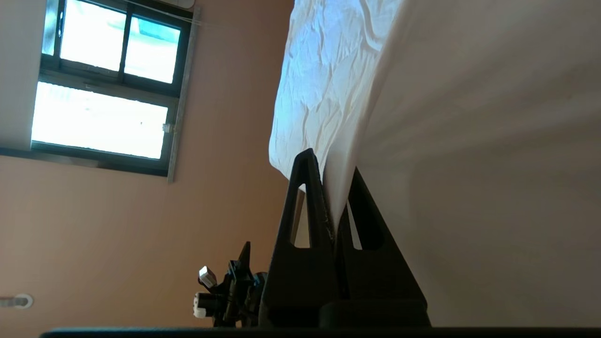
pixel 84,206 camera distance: 203.5 cm.
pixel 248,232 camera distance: 241.2 cm.
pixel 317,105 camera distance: 101.8 cm.
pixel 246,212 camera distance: 238.8 cm.
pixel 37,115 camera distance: 192.5 cm.
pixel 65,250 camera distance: 202.9 cm.
